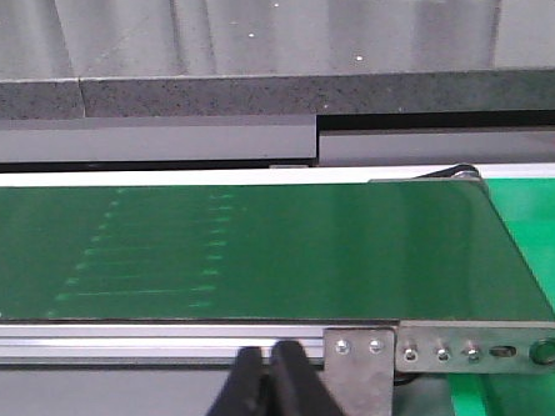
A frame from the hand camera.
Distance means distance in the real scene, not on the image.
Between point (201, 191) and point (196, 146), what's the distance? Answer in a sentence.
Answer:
The distance of point (201, 191) from point (196, 146) is about 20.6cm.
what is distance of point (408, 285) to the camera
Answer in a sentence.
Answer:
Point (408, 285) has a depth from the camera of 31.4cm.
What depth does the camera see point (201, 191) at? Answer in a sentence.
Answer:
Relative to the camera, point (201, 191) sits at a depth of 41.5cm.
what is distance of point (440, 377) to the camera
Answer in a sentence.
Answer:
Looking through the camera, point (440, 377) is about 35.0cm away.
